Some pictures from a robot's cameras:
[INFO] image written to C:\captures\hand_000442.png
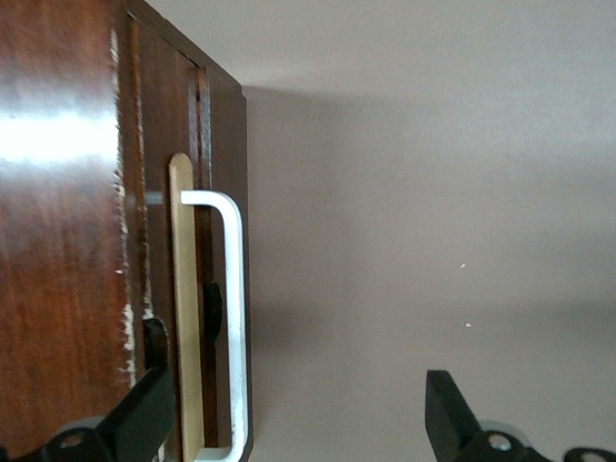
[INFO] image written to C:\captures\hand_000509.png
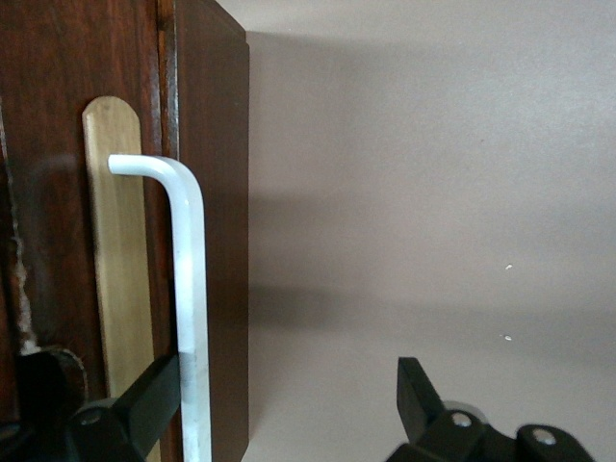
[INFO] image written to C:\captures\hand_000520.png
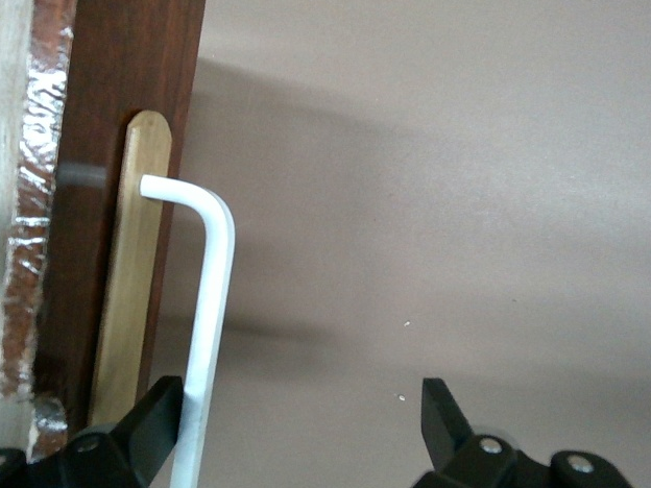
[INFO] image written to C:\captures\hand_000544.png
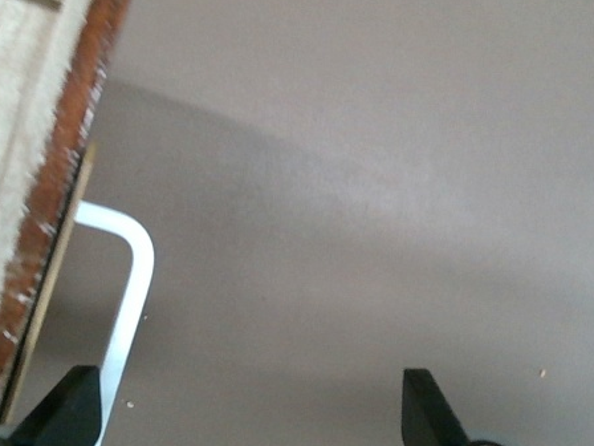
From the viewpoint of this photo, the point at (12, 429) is 12.2 centimetres away.
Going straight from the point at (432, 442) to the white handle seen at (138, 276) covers 10.9 centimetres.
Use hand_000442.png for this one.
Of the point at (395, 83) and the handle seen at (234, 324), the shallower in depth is the handle seen at (234, 324).
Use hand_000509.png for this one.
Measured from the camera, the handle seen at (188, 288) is 14.3 centimetres away.
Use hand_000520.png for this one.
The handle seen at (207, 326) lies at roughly 13.5 centimetres from the camera.
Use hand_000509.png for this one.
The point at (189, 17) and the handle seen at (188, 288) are 13.3 centimetres apart.
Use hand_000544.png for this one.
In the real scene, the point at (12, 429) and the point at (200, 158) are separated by 22.5 centimetres, point to point.
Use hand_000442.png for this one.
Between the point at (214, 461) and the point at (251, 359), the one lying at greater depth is the point at (251, 359).
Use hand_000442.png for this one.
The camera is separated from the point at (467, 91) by 36.6 centimetres.
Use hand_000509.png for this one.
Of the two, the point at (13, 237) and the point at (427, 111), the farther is the point at (427, 111).
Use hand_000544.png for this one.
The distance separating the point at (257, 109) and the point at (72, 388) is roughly 23.6 centimetres.
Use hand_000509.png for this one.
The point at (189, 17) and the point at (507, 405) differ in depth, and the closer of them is the point at (189, 17).
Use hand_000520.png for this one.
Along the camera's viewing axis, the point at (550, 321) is 28.5 centimetres out.
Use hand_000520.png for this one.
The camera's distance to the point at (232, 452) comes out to 30.0 centimetres.
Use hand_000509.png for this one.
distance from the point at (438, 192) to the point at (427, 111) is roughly 5.7 centimetres
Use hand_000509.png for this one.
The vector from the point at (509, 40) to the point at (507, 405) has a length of 26.5 centimetres.
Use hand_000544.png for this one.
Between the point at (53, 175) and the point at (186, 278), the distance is 20.6 centimetres.
